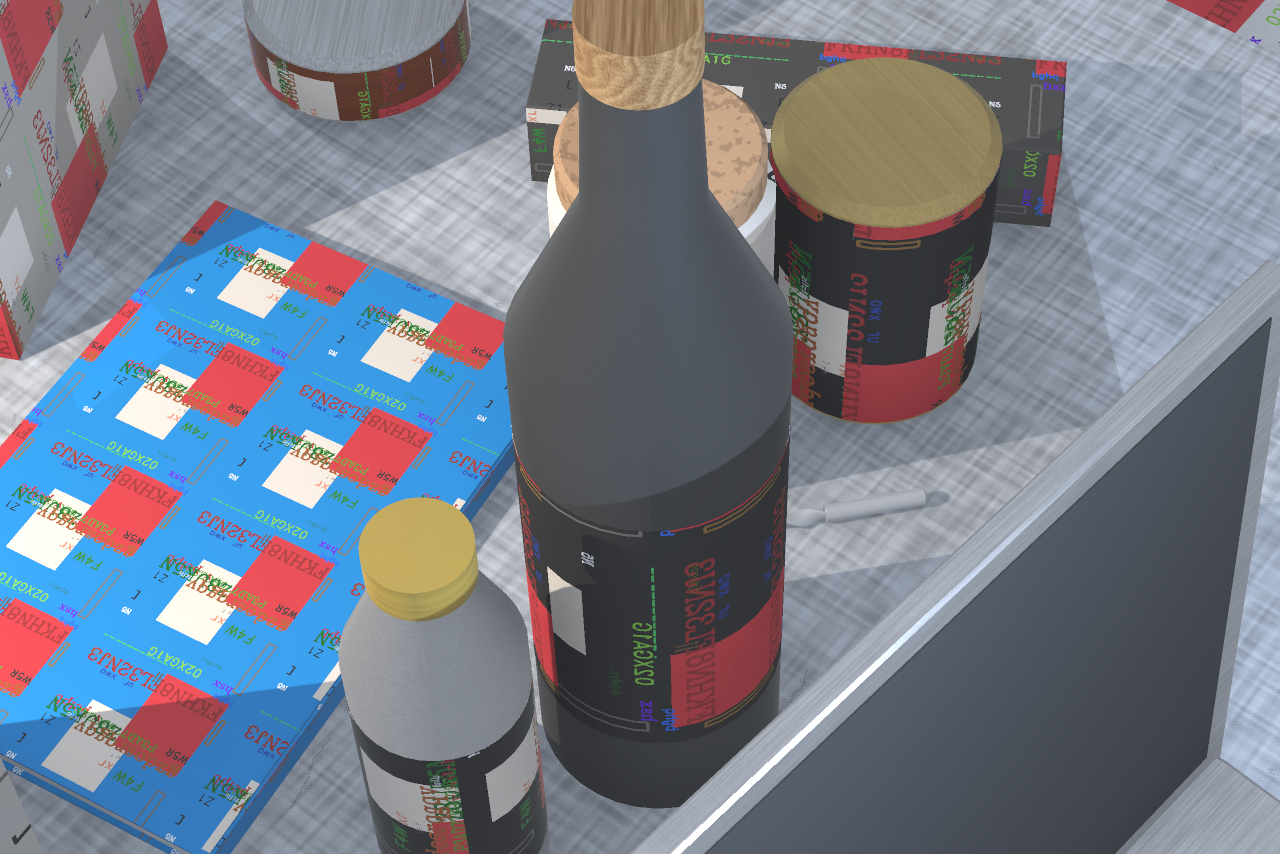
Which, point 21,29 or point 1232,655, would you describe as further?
point 21,29

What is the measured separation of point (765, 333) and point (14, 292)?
34.9 centimetres

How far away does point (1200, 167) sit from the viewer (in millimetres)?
950

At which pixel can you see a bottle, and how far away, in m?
[441,692], 0.674 m

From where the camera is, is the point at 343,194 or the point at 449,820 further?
the point at 343,194

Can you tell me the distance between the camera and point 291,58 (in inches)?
37.41

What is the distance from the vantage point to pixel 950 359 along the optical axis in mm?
861

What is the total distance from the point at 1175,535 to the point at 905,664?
0.390 feet

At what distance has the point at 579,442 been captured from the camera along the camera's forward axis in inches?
25.54

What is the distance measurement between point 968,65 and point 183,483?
12.58 inches

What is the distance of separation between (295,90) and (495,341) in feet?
0.471

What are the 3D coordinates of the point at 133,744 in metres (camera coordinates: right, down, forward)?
(-0.158, 0.099, 0.797)

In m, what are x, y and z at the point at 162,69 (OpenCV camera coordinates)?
(-0.186, -0.139, 0.993)

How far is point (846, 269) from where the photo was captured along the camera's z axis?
2.673ft

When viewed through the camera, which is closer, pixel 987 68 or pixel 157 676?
pixel 157 676

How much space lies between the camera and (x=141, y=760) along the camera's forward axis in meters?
0.794

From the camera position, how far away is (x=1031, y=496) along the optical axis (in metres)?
0.586

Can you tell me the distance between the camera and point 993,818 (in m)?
0.663
